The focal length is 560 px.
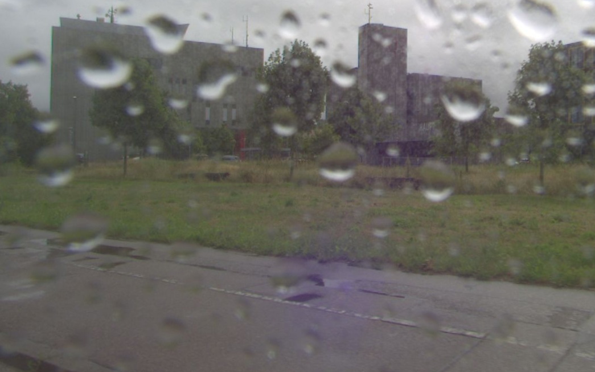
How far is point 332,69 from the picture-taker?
27.3 metres

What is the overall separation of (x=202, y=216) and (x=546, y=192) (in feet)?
42.8

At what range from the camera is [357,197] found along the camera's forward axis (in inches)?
732

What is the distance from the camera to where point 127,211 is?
547 inches

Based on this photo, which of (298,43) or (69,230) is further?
(298,43)

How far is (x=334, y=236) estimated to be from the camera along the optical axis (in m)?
9.31

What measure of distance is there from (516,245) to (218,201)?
10.6 meters

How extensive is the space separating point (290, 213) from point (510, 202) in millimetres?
7485

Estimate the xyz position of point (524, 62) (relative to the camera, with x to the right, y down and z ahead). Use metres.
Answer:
(8.30, -4.33, 19.28)

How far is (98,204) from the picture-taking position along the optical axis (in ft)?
52.1

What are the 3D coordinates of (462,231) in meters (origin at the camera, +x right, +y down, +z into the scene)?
(3.06, 0.82, 10.10)

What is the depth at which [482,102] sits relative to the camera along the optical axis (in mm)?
34831

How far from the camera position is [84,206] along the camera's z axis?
15250mm

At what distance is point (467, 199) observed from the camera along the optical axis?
60.2 ft

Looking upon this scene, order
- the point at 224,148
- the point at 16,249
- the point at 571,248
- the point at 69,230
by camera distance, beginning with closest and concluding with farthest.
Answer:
1. the point at 571,248
2. the point at 16,249
3. the point at 69,230
4. the point at 224,148

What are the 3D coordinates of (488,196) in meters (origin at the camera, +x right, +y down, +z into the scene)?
(6.83, 0.37, 19.29)

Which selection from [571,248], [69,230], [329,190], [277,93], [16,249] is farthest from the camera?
[277,93]

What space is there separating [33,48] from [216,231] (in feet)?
27.6

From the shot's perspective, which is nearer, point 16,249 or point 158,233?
point 16,249

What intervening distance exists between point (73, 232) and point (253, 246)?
406cm

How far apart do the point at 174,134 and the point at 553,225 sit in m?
48.5

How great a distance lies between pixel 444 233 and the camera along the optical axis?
963cm

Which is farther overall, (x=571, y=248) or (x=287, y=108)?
(x=287, y=108)
